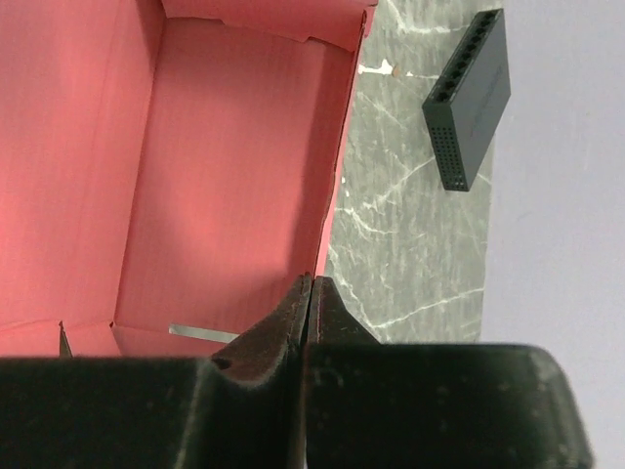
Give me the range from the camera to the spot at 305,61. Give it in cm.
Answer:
about 16 centimetres
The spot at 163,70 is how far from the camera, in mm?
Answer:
about 162 millimetres
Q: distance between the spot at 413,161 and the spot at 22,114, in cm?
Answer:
about 29 centimetres
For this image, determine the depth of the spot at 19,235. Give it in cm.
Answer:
about 13 centimetres
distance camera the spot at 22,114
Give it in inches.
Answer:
about 5 inches
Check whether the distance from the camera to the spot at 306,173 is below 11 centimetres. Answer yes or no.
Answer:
no
